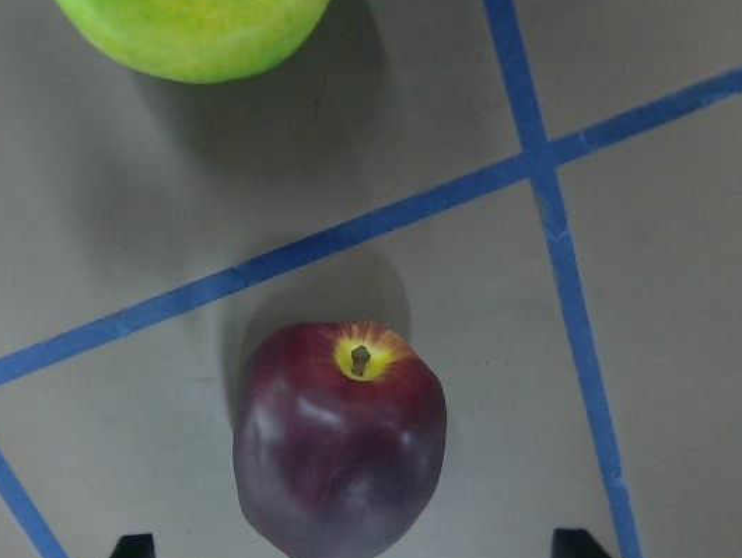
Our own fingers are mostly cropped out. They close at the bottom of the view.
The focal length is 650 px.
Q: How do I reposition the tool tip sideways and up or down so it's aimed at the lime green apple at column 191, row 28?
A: 40 mm to the left and 127 mm up
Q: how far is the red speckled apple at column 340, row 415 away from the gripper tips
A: 53 mm
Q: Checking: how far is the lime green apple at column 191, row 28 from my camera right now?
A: 163 mm
